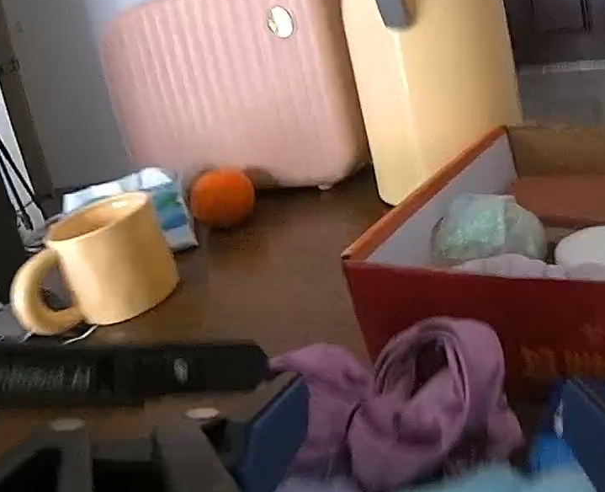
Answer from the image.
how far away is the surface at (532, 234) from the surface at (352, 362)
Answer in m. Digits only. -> 0.134
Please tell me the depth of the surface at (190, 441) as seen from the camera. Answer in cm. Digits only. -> 9.8
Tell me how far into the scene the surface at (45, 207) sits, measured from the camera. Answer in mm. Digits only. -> 4220
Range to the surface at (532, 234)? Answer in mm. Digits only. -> 332
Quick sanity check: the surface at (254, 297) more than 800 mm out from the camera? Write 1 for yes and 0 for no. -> 0
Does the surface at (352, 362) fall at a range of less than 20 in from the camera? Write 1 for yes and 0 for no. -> 1
